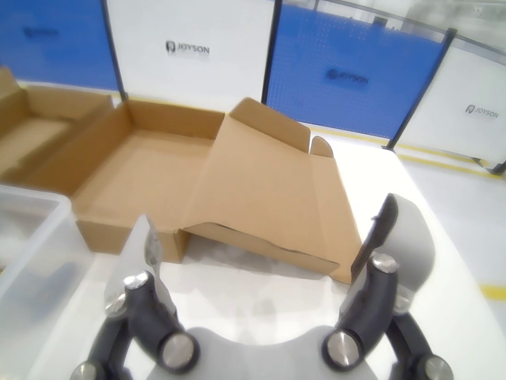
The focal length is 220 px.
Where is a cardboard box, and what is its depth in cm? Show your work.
Position in the image: (240, 177)
Edge pixels: (47, 160), (346, 196)
Size in the image = √((346 − 47)² + (196 − 160)²) = 301 px
Real size ≈ 48.9 cm
Depth = focal length × real size / size in the image = 220 × 48.9 / 301 = 35.7 cm
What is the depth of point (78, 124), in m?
0.383
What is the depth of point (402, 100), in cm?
219.1
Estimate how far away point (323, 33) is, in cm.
181.9
